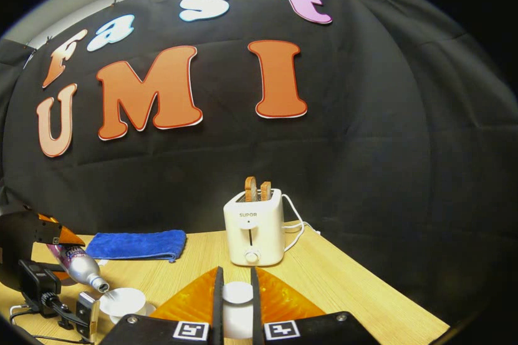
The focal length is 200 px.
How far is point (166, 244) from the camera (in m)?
0.525
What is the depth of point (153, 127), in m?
0.545
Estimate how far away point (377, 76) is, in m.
0.414
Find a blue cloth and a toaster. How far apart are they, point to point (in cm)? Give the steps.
Blue cloth: pixel (111, 246), depth ≈ 50.9 cm
Toaster: pixel (253, 218), depth ≈ 37.9 cm
Difference across the image ≈ 44.6 cm
Depth difference = 50.9 − 37.9 = 13.0 cm
Straight-line distance = √(difference across the image² + depth difference²) = √(44.6² + 13.0²) = 46.5 cm
